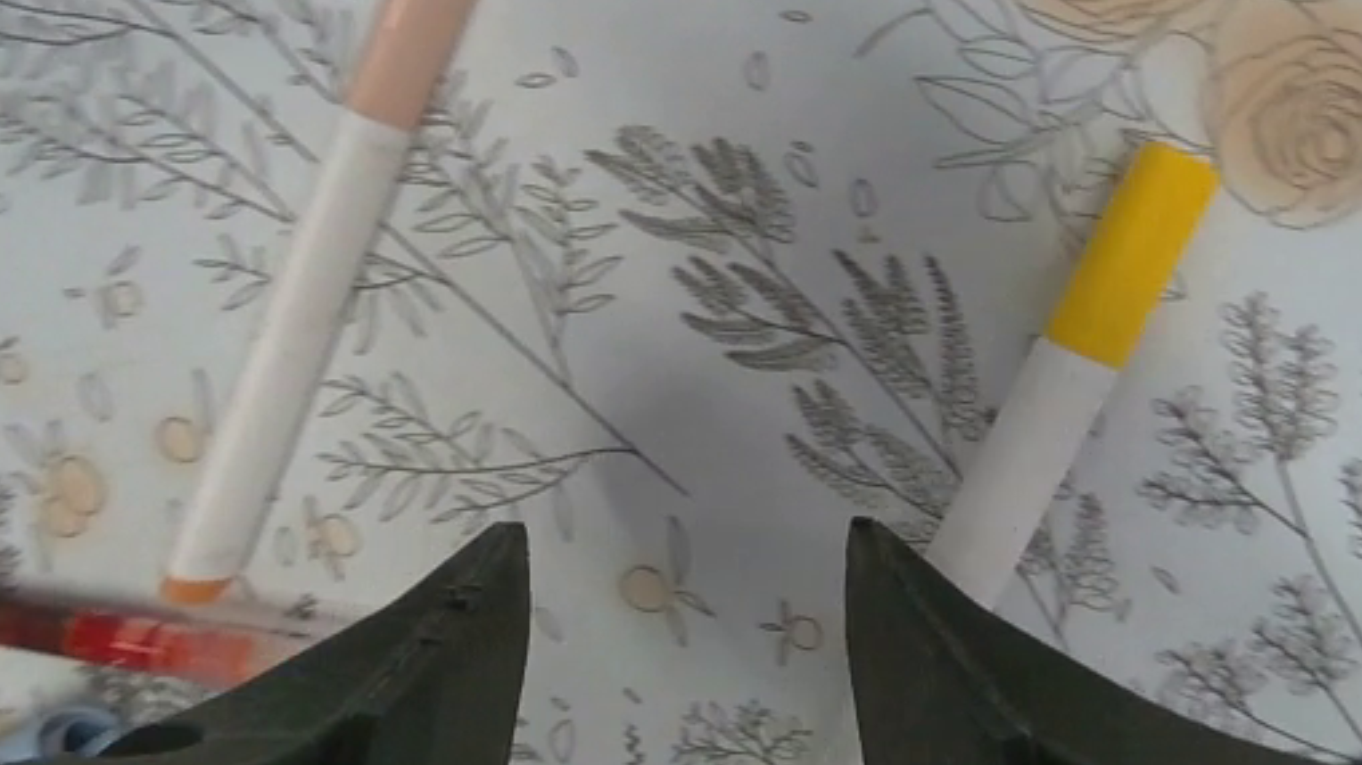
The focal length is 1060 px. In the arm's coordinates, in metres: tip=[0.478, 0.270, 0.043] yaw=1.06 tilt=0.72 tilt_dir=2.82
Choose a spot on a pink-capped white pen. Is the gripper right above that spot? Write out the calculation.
Pink-capped white pen: pixel (335, 266)
Going straight down, the gripper lands at: (712, 503)
Error right in the image: about -0.064 m
Error up in the image: about 0.039 m
Image right, in the arm's axes = (cos(yaw), sin(yaw)) = (cos(1.06), sin(1.06)) = (0.489, 0.872)
Image up, in the arm's axes = (-sin(yaw), cos(yaw)) = (-0.872, 0.489)
Move = error right * image right + error up * image up = -0.064 * (0.489, 0.872) + 0.039 * (-0.872, 0.489) = (-0.065, -0.037) m
New position = tip + move = (0.478, 0.270) + (-0.065, -0.037) = (0.413, 0.233) m
Distance to move = sqrt((-0.065)^2 + (-0.037)^2) = 0.075 m
Lined up (within 0.02 m)? 0.075 >= 0.02, so no
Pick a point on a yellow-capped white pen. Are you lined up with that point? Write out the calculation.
Yellow-capped white pen: pixel (1044, 426)
Going straight down, the gripper lands at: (712, 503)
Error right in the image: about 0.051 m
Error up in the image: about 0.015 m
Image right, in the arm's axes = (cos(yaw), sin(yaw)) = (cos(1.06), sin(1.06)) = (0.489, 0.872)
Image up, in the arm's axes = (-sin(yaw), cos(yaw)) = (-0.872, 0.489)
Move = error right * image right + error up * image up = 0.051 * (0.489, 0.872) + 0.015 * (-0.872, 0.489) = (0.012, 0.052) m
New position = tip + move = (0.478, 0.270) + (0.012, 0.052) = (0.490, 0.322) m
Distance to move = sqrt(0.012^2 + 0.052^2) = 0.053 m
Lined up (within 0.02 m)? 0.053 >= 0.02, so no
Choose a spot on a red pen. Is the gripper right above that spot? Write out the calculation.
Red pen: pixel (81, 627)
Going straight down, the gripper lands at: (712, 503)
Error right in the image: about -0.116 m
Error up in the image: about -0.027 m
Image right, in the arm's axes = (cos(yaw), sin(yaw)) = (cos(1.06), sin(1.06)) = (0.489, 0.872)
Image up, in the arm's axes = (-sin(yaw), cos(yaw)) = (-0.872, 0.489)
Move = error right * image right + error up * image up = -0.116 * (0.489, 0.872) + (-0.027) * (-0.872, 0.489) = (-0.033, -0.114) m
New position = tip + move = (0.478, 0.270) + (-0.033, -0.114) = (0.445, 0.156) m
Distance to move = sqrt((-0.033)^2 + (-0.114)^2) = 0.119 m
Lined up (within 0.02 m)? 0.119 >= 0.02, so no
